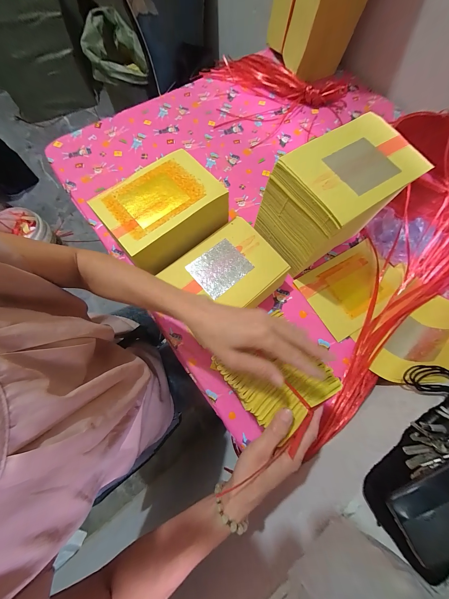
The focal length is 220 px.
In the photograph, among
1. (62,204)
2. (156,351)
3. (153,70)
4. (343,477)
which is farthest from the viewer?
(62,204)

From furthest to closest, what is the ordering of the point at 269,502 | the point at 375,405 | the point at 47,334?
the point at 375,405 → the point at 269,502 → the point at 47,334

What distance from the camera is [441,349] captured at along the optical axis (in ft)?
1.29

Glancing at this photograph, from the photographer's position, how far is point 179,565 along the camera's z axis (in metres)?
0.25

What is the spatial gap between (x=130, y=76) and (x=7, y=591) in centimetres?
161.2

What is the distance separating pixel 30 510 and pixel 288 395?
26.1cm

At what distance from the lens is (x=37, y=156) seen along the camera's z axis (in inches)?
59.52

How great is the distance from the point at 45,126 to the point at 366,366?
2.46 meters

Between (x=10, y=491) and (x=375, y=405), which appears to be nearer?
(x=10, y=491)

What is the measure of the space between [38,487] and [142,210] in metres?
0.39

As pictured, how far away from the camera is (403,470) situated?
266 mm

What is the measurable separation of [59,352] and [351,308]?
526 millimetres

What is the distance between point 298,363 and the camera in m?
0.23

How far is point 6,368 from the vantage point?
0.17 metres

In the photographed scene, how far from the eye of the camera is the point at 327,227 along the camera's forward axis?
0.35 metres

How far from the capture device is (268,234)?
49.1cm

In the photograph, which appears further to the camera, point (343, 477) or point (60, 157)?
point (60, 157)

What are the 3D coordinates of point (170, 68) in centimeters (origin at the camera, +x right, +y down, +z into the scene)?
(-28.3, -121.1, 112.8)

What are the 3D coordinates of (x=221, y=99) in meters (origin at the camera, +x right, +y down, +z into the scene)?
(-0.008, -0.629, 0.677)

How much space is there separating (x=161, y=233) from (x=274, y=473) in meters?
0.39

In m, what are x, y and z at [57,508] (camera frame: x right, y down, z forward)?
(-0.142, 0.178, 0.184)

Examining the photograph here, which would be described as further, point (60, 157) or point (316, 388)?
point (60, 157)

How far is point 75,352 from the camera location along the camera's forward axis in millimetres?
242
